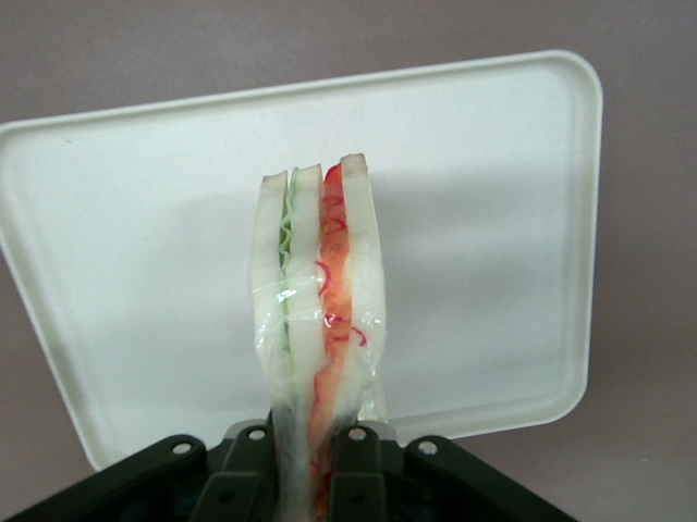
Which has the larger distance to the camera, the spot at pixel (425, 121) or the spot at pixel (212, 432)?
the spot at pixel (212, 432)
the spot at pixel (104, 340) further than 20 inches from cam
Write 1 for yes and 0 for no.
0
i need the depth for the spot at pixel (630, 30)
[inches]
~10.1 inches
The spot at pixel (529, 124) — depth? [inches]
~10.6 inches
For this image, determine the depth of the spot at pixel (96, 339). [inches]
~11.6 inches
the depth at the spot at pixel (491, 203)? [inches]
~11.2 inches
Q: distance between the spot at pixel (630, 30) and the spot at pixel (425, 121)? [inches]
~5.3 inches
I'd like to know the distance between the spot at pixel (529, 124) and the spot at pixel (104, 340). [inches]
~12.7 inches
